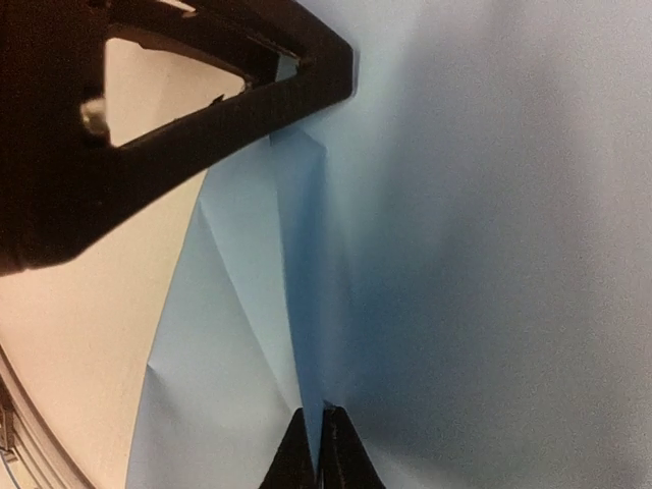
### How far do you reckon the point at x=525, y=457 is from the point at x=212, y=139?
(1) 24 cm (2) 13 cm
2

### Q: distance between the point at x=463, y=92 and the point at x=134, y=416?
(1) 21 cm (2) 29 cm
1

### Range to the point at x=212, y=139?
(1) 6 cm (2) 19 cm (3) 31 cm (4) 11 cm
1

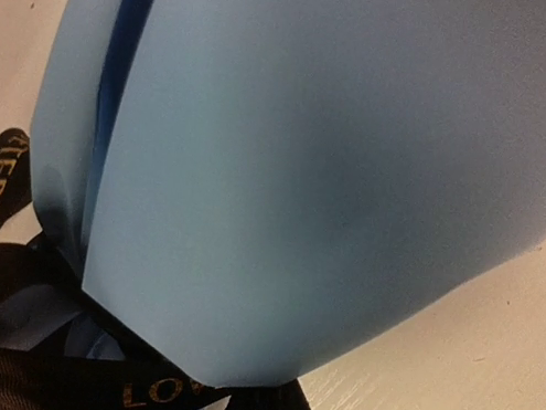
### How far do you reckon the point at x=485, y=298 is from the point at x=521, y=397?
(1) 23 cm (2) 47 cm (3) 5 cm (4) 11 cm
3

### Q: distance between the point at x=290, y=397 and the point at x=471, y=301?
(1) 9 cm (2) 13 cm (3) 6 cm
1

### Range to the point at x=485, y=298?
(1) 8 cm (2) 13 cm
2

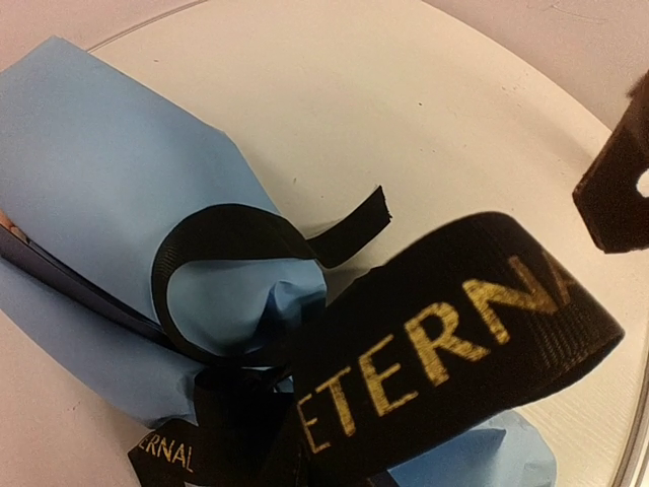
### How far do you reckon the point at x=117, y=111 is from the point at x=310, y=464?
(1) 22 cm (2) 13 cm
2

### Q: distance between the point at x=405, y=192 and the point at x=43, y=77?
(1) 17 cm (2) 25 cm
2

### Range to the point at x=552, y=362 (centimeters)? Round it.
4 cm.

